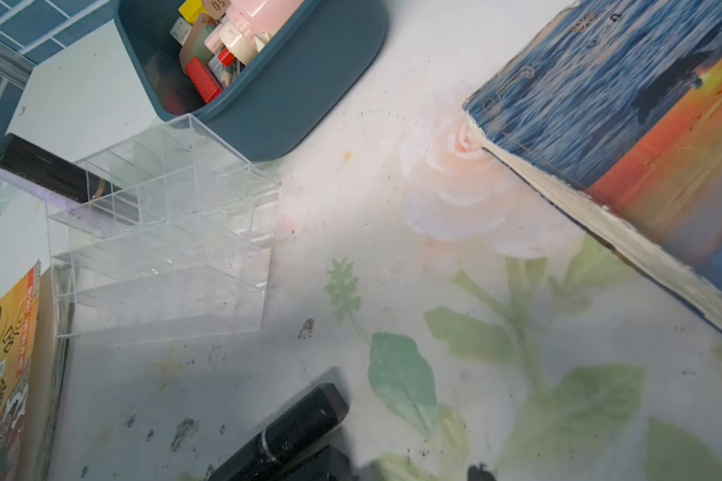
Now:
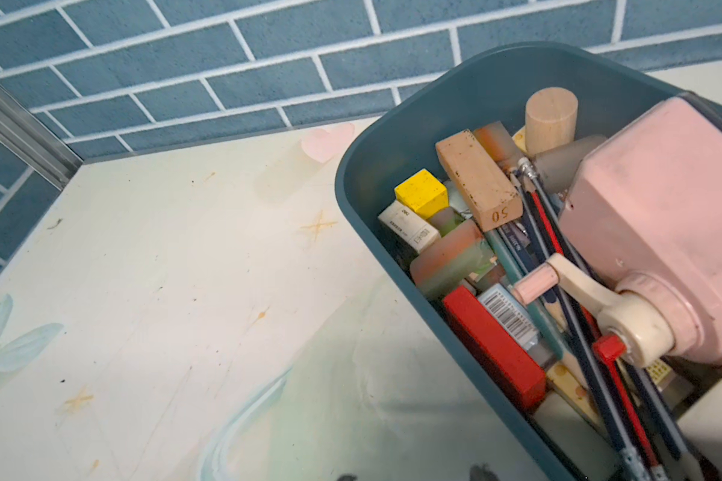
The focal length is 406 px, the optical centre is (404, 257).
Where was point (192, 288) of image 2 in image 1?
[95, 121]
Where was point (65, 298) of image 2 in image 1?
hidden
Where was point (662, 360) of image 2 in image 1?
hidden
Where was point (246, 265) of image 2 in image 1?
[122, 97]
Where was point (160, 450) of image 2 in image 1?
hidden
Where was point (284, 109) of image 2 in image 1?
out of view
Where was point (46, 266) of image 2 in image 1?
hidden
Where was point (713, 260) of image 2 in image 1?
out of view
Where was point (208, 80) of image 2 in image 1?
out of view
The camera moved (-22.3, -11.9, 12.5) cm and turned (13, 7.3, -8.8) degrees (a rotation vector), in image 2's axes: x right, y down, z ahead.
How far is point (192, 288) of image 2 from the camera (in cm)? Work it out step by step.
Same point in image 1: (95, 121)
Lens distortion: small, but non-square pixels can throw off triangulation
Estimated depth ≈ 30.9 cm
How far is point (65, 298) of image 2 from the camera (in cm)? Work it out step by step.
Same point in image 1: hidden, so can't triangulate
Estimated depth ≈ 34.2 cm
